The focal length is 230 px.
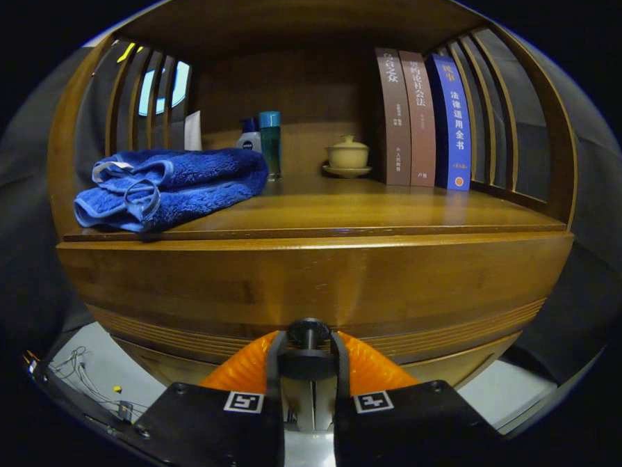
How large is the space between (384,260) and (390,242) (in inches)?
0.44

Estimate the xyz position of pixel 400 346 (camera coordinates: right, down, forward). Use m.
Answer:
(0.062, 0.089, 0.130)

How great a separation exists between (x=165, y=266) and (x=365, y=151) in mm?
342

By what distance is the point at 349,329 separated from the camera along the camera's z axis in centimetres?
12.8

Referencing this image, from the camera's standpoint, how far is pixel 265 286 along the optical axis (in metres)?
0.119

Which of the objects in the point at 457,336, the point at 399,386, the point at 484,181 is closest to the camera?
the point at 399,386

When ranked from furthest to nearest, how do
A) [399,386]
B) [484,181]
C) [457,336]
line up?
[484,181] > [457,336] > [399,386]

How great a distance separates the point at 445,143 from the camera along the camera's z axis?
0.844 feet

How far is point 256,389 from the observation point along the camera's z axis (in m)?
0.071

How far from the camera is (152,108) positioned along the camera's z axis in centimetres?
26.2

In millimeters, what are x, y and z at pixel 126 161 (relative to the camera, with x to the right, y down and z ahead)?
(-210, -98, 183)

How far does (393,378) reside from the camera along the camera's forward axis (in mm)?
74

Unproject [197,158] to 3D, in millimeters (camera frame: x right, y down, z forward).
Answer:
(-100, -77, 173)

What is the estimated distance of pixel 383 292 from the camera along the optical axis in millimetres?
119

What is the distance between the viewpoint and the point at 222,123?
1.364ft

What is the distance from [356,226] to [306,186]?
17.6 cm

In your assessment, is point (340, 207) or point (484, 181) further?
point (484, 181)

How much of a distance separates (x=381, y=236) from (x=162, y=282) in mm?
139

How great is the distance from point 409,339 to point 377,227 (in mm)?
94

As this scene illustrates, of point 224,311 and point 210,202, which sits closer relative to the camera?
point 224,311

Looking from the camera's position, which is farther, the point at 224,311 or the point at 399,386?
the point at 224,311

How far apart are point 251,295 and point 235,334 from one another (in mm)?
43

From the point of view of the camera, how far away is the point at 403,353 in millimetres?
132
